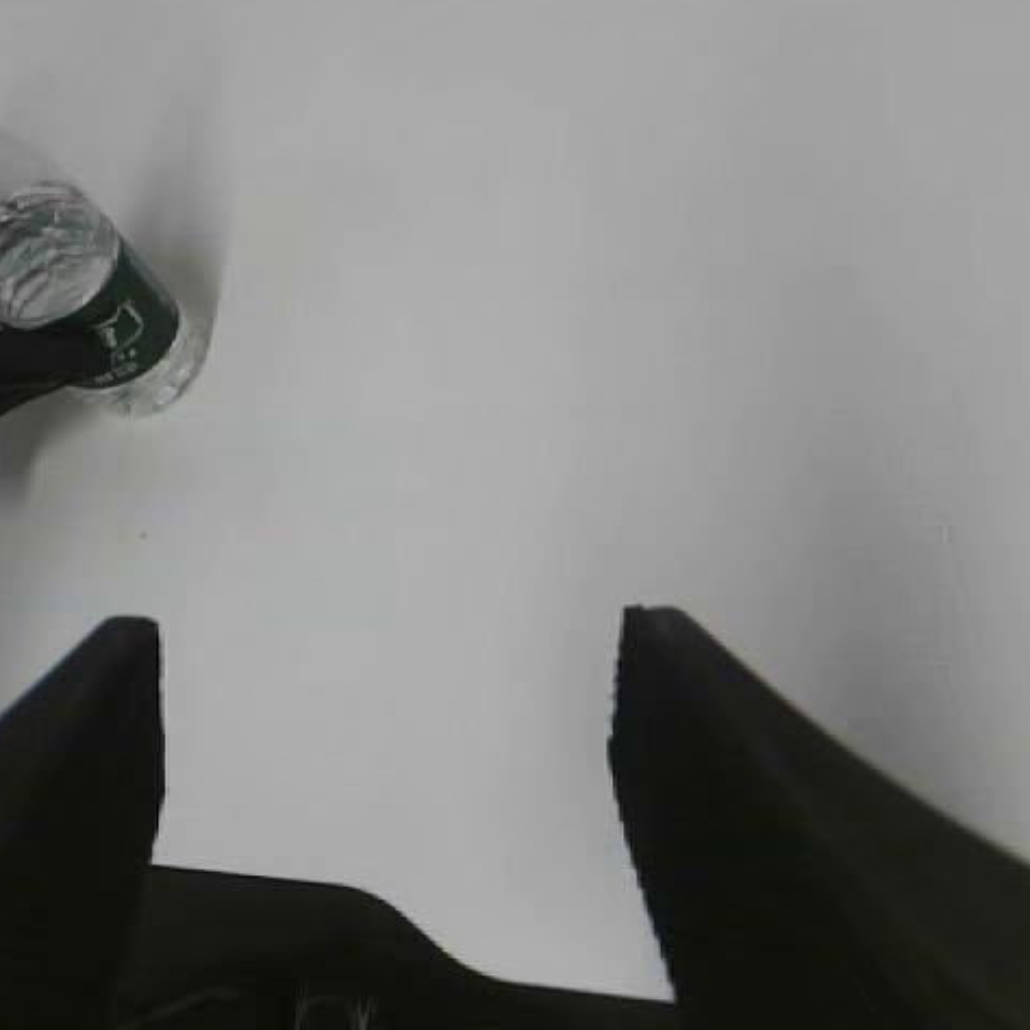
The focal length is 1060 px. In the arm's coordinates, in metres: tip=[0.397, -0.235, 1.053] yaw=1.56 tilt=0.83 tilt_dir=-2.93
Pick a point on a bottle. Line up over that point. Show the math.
Bottle: at (7, 224)
Where the gripper would land: (557, 823)
Offset right in the picture ≈ -0.171 m
Offset up in the picture ≈ 0.197 m
Picture right, in the arm's axes = (cos(yaw), sin(yaw)) = (cos(1.56), sin(1.56)) = (0.011, 1.000)
Picture up, in the arm's axes = (-sin(yaw), cos(yaw)) = (-1.000, 0.011)
Move = offset right · picture right + offset up · picture up = -0.171 · (0.011, 1.000) + 0.197 · (-1.000, 0.011) = (-0.199, -0.169) m
Target = tip + move = (0.397, -0.235) + (-0.199, -0.169) = (0.198, -0.404) m
Distance to move = √((-0.199)² + (-0.169)²) = 0.261 m
Lined up before moving (within 0.02 m)? 0.261 ≥ 0.02, so no
